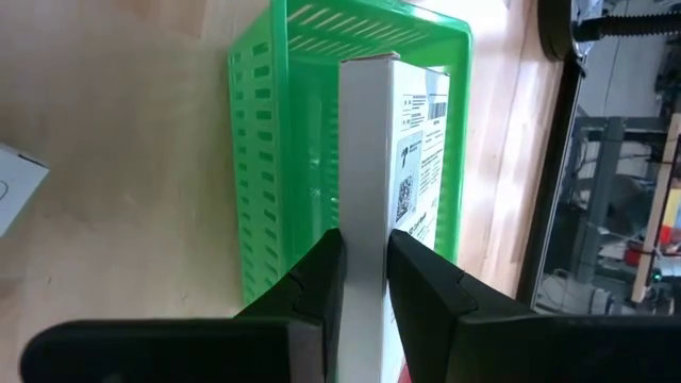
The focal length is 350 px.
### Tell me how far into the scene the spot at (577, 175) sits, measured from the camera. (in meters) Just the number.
2.658

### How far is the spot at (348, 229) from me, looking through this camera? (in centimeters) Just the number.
9.6

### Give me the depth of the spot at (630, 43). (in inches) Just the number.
146.0

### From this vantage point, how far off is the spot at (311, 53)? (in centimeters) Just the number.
16.1

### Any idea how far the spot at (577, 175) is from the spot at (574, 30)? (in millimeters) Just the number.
2806

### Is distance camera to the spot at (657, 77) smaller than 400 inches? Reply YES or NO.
YES

